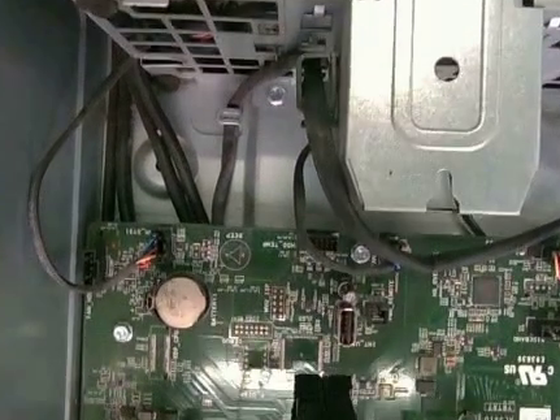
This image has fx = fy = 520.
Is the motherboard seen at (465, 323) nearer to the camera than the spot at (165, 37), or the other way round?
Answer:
spot at (165, 37)
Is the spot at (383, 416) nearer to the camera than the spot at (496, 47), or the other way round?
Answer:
spot at (496, 47)
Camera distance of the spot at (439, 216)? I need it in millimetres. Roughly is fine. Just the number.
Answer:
220
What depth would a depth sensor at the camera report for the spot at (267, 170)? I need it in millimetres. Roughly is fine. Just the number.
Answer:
223
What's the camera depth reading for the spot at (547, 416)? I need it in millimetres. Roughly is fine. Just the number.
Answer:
208
